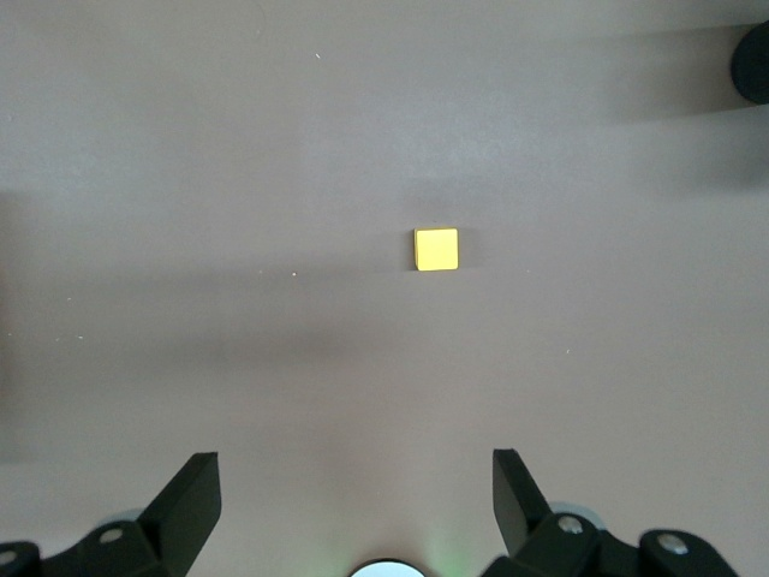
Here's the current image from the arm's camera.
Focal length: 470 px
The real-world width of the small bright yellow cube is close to 2.1 inches.
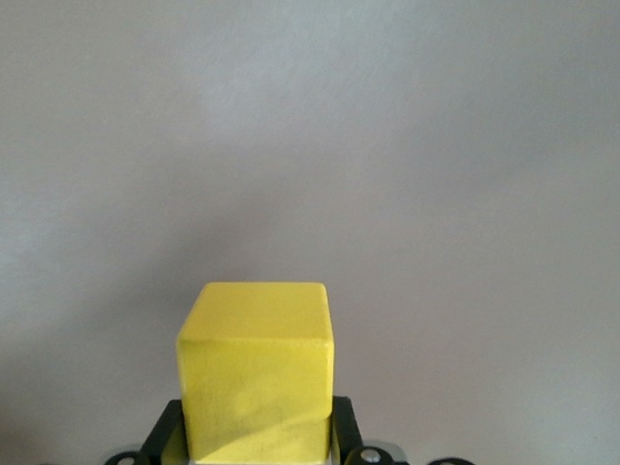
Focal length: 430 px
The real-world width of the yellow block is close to 1.8 inches.
